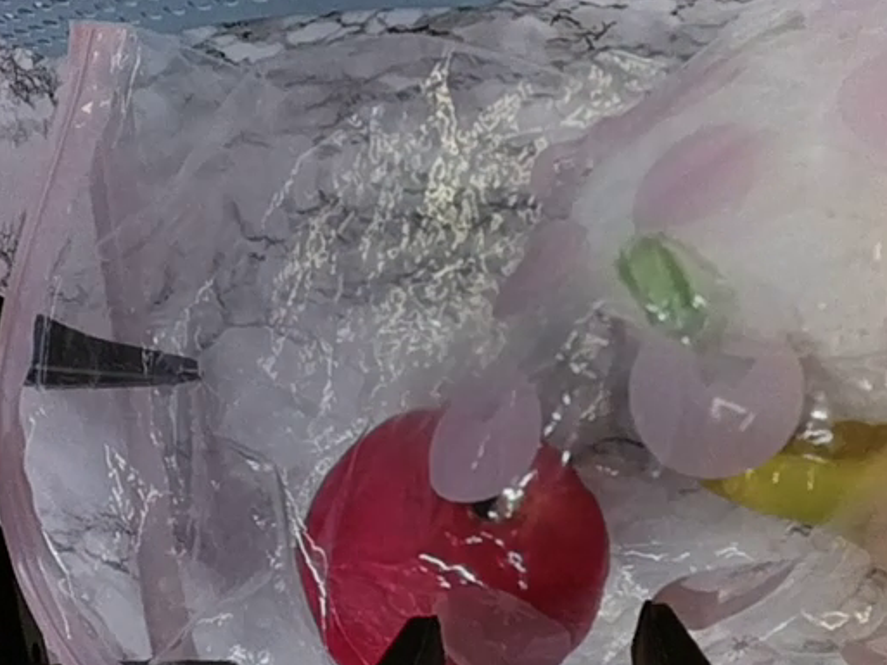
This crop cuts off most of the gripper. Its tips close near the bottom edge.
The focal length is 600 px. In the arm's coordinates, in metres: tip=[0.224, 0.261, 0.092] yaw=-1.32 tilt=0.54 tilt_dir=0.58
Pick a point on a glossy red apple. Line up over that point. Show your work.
Glossy red apple: pixel (512, 576)
Spot straight below the gripper: (558, 585)
Gap right in the image ~ -0.009 m
Gap up in the image ~ 0.002 m
Image right, in the arm's axes = (cos(yaw), sin(yaw)) = (cos(-1.32), sin(-1.32)) = (0.248, -0.969)
Image up, in the arm's axes = (-sin(yaw), cos(yaw)) = (0.969, 0.248)
Move = gap right * image right + gap up * image up = -0.009 * (0.248, -0.969) + 0.002 * (0.969, 0.248) = (0.000, 0.009) m
New position = tip + move = (0.224, 0.261) + (0.000, 0.009) = (0.224, 0.270) m
Distance to move = sqrt(0.000**2 + 0.009**2) = 0.009 m
Lined up already (within 0.02 m)? 0.009 < 0.02, so yes
